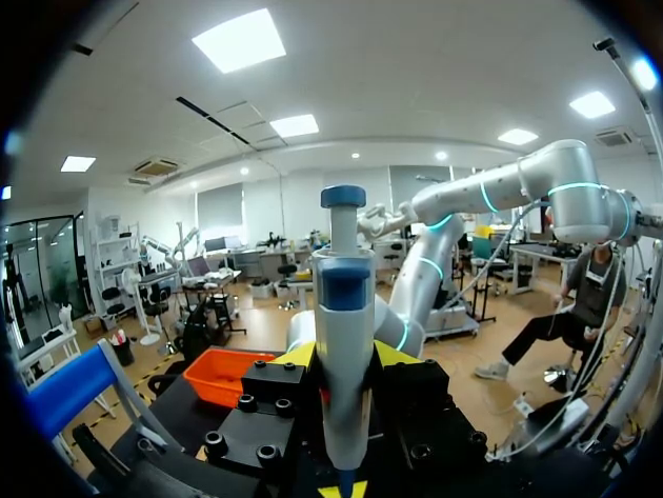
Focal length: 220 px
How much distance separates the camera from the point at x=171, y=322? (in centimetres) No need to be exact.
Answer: 260 centimetres
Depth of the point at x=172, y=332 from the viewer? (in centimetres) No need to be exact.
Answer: 233 centimetres
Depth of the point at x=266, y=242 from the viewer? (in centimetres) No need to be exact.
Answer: 448 centimetres
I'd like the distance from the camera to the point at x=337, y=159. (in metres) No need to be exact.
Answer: 4.37 metres
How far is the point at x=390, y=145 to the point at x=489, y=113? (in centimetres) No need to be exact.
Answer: 188 centimetres
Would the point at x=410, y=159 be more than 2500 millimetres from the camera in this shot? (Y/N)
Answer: Y
